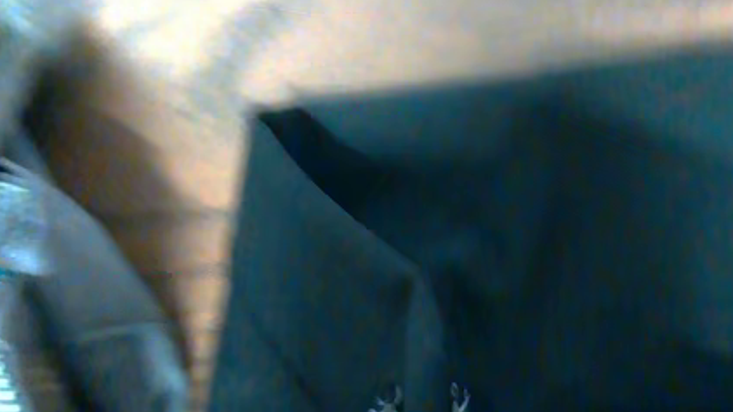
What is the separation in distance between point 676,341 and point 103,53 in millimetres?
187

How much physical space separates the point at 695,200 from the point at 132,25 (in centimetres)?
17.4

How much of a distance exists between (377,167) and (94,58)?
111 mm

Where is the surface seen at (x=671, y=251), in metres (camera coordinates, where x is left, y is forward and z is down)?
(-0.065, 0.113, 0.010)

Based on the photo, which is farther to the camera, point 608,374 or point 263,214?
point 263,214

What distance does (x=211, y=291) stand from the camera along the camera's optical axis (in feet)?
0.517

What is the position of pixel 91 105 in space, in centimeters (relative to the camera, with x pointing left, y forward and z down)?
(8.7, 18.9, -3.2)

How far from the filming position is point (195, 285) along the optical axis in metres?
0.160

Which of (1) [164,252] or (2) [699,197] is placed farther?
(1) [164,252]

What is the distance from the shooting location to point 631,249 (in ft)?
0.383

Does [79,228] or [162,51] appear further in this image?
[162,51]

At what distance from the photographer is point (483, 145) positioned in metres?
0.133

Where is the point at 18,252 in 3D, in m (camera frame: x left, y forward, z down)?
(0.074, 0.128, 0.010)

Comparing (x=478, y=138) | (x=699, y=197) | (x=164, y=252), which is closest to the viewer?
(x=699, y=197)

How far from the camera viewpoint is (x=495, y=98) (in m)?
0.135

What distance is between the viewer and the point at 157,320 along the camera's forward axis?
15.3 centimetres

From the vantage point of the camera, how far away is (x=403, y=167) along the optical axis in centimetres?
14.0

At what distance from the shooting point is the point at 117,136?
0.597 feet

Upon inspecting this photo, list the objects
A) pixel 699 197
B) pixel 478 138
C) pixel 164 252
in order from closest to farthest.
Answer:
pixel 699 197, pixel 478 138, pixel 164 252

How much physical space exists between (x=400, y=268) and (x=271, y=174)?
0.046m

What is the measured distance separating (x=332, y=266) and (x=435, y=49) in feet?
0.205

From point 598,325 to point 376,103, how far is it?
0.255 ft

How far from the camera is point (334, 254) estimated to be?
0.462 ft
